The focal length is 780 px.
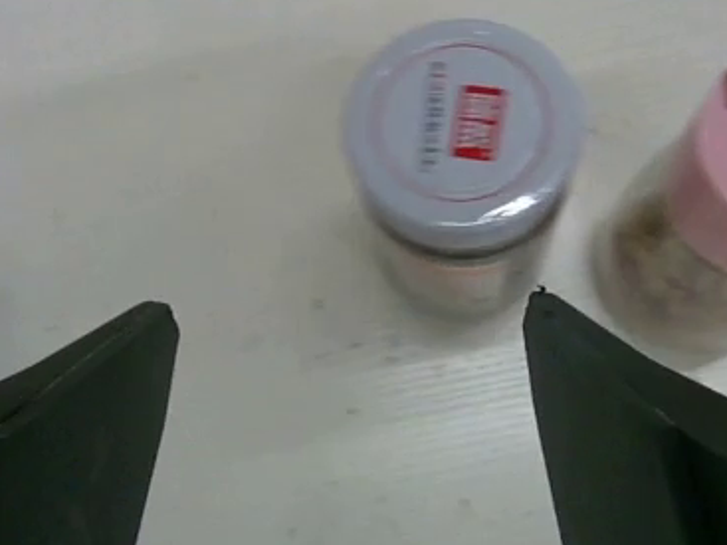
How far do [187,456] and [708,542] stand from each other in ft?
0.76

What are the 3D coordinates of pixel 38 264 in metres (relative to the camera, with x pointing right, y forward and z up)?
(-0.127, 0.306, 0.003)

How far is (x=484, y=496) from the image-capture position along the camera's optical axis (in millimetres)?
263

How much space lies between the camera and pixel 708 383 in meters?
0.26

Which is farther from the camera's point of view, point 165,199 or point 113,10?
point 113,10

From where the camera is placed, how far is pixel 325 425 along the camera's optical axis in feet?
0.91

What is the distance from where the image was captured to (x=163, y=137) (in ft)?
1.03

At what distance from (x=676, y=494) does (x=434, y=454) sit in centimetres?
19.6

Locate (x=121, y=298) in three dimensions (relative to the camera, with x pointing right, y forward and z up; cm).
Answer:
(-9.2, 29.8, -0.9)

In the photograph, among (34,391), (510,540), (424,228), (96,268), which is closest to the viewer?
(34,391)

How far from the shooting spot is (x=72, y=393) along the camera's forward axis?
0.10m

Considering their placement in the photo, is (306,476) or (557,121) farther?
(306,476)

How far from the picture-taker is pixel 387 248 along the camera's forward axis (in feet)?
0.77

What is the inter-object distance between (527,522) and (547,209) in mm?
117

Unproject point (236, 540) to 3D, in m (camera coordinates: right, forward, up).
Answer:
(-0.043, 0.270, -0.090)

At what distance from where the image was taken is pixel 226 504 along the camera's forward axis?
0.27 meters

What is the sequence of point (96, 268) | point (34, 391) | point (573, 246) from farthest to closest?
1. point (96, 268)
2. point (573, 246)
3. point (34, 391)

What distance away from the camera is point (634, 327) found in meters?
0.27

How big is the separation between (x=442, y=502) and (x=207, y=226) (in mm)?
133

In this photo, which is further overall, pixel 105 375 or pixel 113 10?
pixel 113 10

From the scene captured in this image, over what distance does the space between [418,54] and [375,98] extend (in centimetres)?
1.7

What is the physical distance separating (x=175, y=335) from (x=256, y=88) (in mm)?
183

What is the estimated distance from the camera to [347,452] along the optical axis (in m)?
0.27
